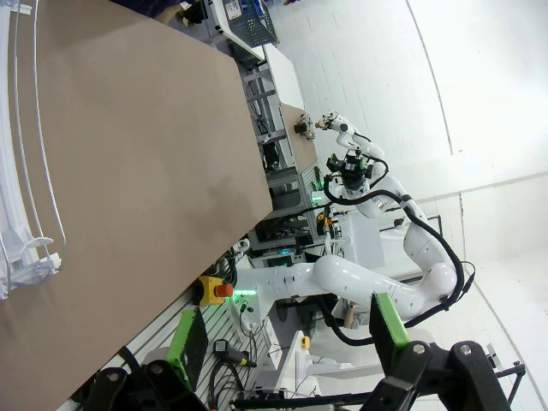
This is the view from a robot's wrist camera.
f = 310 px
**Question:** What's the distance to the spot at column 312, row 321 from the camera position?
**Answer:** approximately 4.2 meters

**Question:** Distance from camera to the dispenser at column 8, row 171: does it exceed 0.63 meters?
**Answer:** no

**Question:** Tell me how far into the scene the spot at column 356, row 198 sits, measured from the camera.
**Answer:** approximately 1.0 meters

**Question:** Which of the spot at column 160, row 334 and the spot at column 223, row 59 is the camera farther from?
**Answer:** the spot at column 223, row 59

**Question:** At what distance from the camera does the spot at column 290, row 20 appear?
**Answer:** approximately 3.8 meters

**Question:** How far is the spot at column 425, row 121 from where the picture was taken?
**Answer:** approximately 3.5 meters

